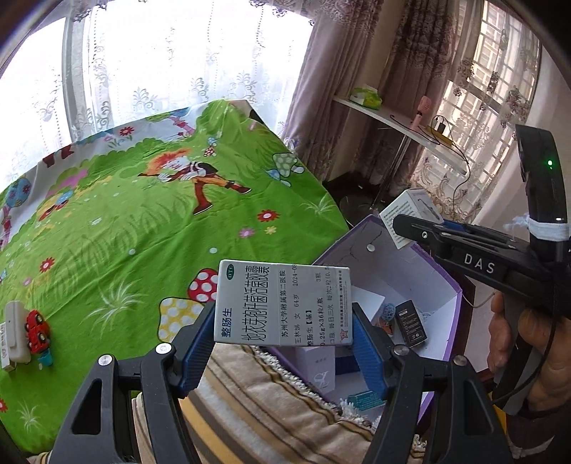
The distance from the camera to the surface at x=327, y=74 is 69.6 cm.
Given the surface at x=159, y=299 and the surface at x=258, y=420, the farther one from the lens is the surface at x=159, y=299.
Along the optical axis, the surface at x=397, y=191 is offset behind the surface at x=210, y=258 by 122.4 cm.
